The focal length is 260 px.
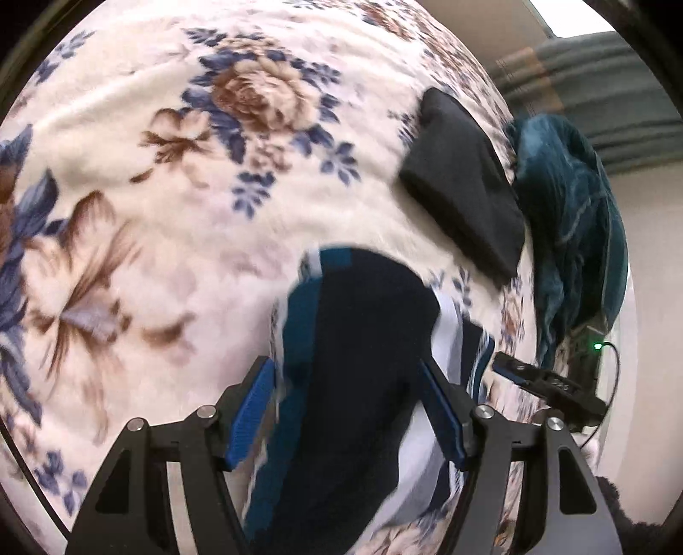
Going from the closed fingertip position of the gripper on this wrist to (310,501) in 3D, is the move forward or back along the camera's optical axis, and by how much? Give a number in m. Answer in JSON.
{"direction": "back", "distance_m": 0.026}

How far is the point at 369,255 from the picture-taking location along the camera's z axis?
158mm

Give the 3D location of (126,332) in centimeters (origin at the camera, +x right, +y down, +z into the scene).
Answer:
(-12.0, 2.5, 10.8)

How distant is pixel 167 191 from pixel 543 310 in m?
0.857

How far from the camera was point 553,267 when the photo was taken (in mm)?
568

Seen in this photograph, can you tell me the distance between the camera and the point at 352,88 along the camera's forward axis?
240 mm

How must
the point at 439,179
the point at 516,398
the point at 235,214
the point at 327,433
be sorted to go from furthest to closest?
the point at 516,398
the point at 439,179
the point at 235,214
the point at 327,433

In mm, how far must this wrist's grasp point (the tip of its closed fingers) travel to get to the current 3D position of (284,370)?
34

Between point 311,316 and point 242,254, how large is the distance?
0.065 m

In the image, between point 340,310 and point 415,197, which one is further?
point 415,197

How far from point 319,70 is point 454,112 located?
0.208 meters

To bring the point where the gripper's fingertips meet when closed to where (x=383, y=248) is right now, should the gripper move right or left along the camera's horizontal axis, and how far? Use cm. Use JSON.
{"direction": "right", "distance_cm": 4.1}

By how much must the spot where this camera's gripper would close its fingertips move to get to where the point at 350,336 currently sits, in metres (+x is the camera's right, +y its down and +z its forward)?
(0.006, -0.009, 0.010)

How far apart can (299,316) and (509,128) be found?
0.959 metres

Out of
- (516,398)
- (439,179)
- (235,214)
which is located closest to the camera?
(235,214)

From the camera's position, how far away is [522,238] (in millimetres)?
392

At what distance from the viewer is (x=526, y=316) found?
1.768 feet

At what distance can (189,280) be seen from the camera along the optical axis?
13.8 centimetres

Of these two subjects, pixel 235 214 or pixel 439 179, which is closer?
pixel 235 214

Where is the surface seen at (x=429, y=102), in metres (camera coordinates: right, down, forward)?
(0.132, -0.278, 0.300)

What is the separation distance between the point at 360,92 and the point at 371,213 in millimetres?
166

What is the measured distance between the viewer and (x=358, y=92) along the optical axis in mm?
247

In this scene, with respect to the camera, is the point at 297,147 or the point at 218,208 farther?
the point at 297,147

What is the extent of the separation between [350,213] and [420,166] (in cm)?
11.4

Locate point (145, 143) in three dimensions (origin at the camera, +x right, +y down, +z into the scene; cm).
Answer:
(-13.0, -9.6, 11.7)

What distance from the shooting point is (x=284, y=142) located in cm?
18.8

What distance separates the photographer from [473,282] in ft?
1.169
